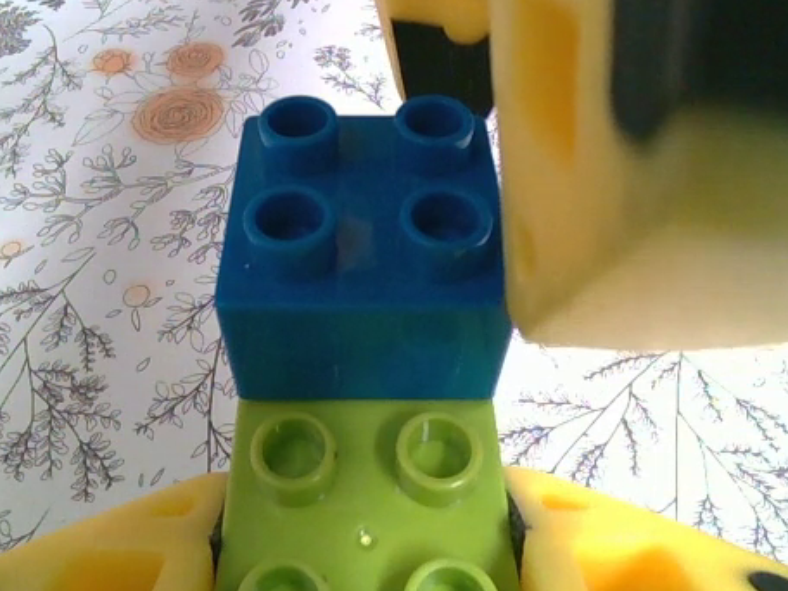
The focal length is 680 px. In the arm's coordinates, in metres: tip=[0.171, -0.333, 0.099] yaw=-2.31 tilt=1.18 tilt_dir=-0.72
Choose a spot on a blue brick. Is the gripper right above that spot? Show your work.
Blue brick: at (367, 261)
Where the gripper would land: (364, 506)
Offset right in the image ≈ 0.002 m
Offset up in the image ≈ 0.010 m
Image right, in the arm's axes = (cos(yaw), sin(yaw)) = (cos(-2.31), sin(-2.31)) = (-0.674, -0.739)
Image up, in the arm's axes = (-sin(yaw), cos(yaw)) = (0.739, -0.674)
Move = offset right × image right + offset up × image up = 0.002 × (-0.674, -0.739) + 0.010 × (0.739, -0.674) = (0.006, -0.008) m
Goal = tip + move = (0.171, -0.333) + (0.006, -0.008) = (0.177, -0.341) m
Length of the move = √(0.006² + (-0.008)²) = 0.010 m
Lined up (within 0.02 m)? 0.010 < 0.02, so yes
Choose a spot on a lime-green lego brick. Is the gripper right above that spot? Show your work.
Lime-green lego brick: at (372, 538)
Where the gripper would land: (364, 506)
Offset right in the image ≈ 0.001 m
Offset up in the image ≈ -0.011 m
Image right, in the arm's axes = (cos(yaw), sin(yaw)) = (cos(-2.31), sin(-2.31)) = (-0.674, -0.739)
Image up, in the arm's axes = (-sin(yaw), cos(yaw)) = (0.739, -0.674)
Move = offset right × image right + offset up × image up = 0.001 × (-0.674, -0.739) + (-0.011) × (0.739, -0.674) = (-0.009, 0.007) m
Goal = tip + move = (0.171, -0.333) + (-0.009, 0.007) = (0.162, -0.326) m
Length of the move = √((-0.009)² + 0.007²) = 0.011 m
Lined up (within 0.02 m)? 0.011 < 0.02, so yes
